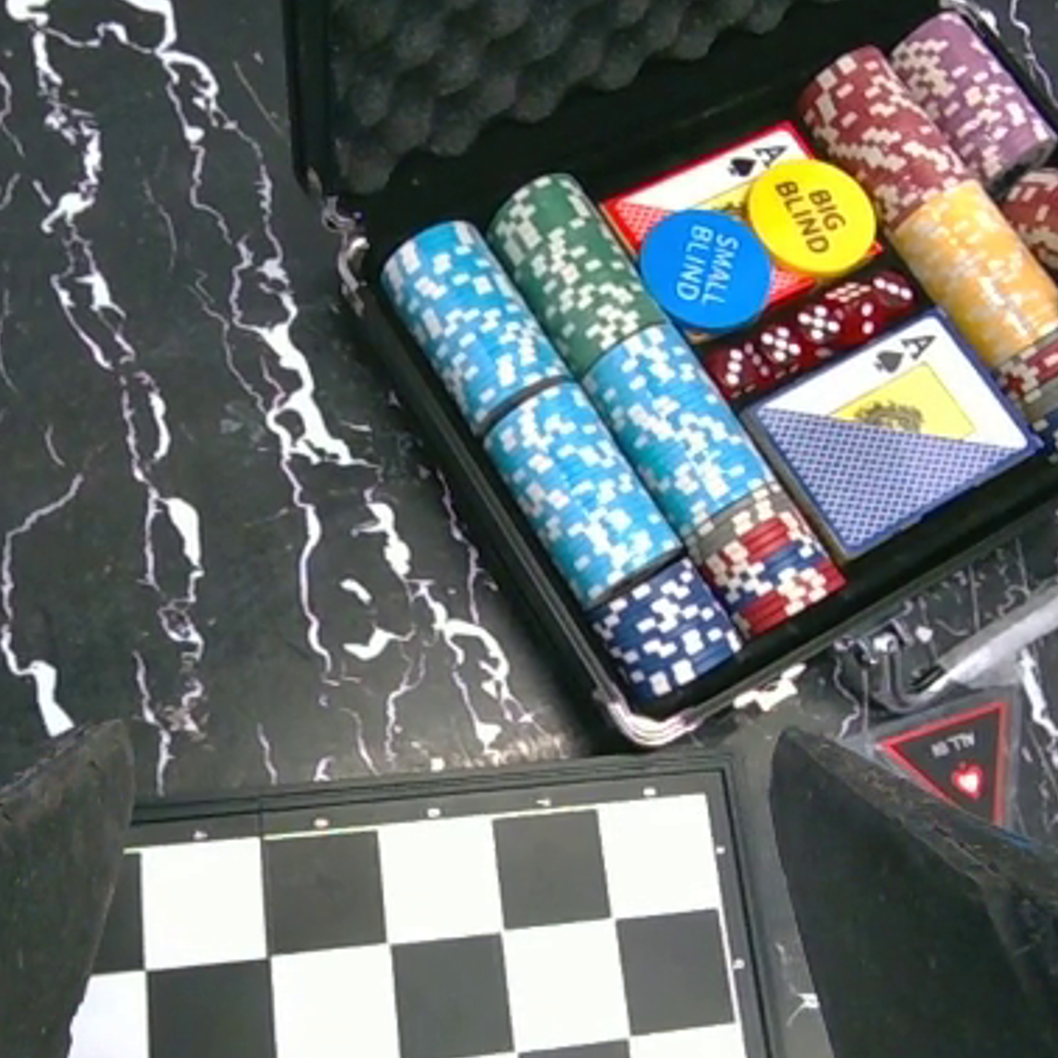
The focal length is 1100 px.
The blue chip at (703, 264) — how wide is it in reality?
Around 4.9 centimetres across.
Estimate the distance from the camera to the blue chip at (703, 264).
40.2 centimetres, roughly.
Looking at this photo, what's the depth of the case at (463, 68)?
About 35.8 centimetres.
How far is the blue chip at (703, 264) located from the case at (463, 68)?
It comes to 11.1 centimetres.
